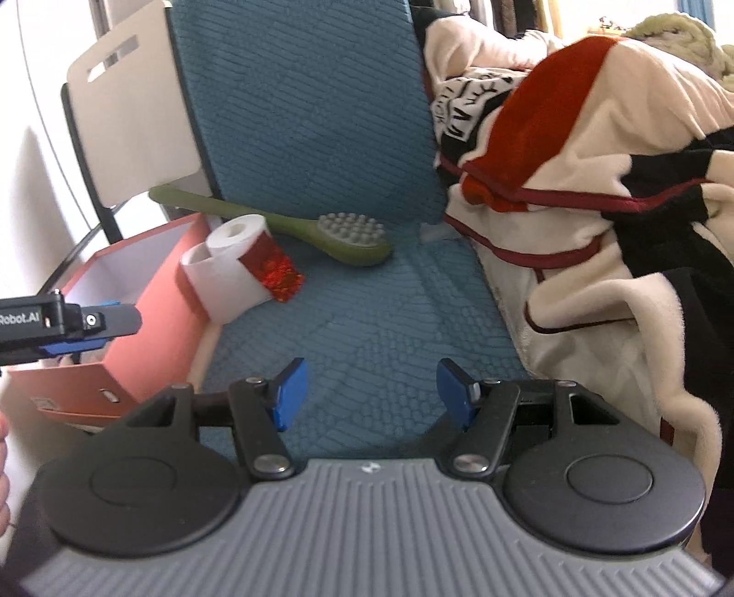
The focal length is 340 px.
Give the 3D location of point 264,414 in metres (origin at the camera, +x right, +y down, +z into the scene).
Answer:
(-0.026, 0.031, 0.075)

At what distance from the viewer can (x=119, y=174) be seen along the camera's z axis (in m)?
0.496

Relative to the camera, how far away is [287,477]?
54 millimetres

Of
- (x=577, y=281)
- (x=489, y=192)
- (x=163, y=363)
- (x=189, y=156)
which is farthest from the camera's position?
(x=189, y=156)

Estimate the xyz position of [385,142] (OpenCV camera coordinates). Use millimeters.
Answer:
(19, -216, 476)

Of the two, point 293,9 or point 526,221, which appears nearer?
point 526,221

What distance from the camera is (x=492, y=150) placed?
29.1 cm

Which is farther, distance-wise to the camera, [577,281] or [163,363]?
[163,363]

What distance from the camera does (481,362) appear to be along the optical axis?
12.71 inches

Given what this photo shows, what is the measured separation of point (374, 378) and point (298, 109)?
0.386 m

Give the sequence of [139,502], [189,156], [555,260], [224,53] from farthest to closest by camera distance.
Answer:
[189,156] → [224,53] → [555,260] → [139,502]

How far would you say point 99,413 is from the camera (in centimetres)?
29.6

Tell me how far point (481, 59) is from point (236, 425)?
1.774 feet

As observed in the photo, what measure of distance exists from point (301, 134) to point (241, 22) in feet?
0.690

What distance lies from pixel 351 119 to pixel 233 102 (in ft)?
0.600

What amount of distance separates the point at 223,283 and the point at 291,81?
0.999 ft

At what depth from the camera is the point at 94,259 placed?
520 mm

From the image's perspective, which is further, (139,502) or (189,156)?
(189,156)

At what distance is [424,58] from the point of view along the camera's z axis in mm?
403

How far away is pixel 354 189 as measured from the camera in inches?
20.35

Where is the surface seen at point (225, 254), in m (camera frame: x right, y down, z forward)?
(-0.187, -0.041, 0.403)

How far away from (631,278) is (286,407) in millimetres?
206

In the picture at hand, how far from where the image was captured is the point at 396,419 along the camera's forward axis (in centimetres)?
29.5
